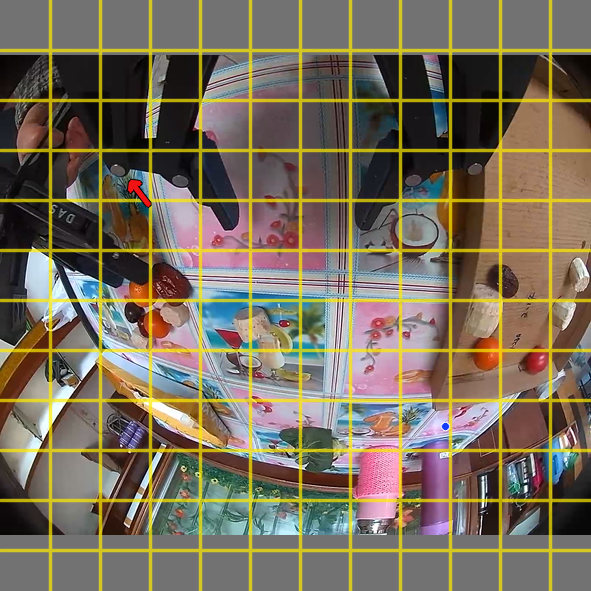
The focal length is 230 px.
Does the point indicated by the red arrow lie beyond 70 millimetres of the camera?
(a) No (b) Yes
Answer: (b) Yes
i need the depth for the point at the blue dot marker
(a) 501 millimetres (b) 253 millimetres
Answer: (b) 253 millimetres
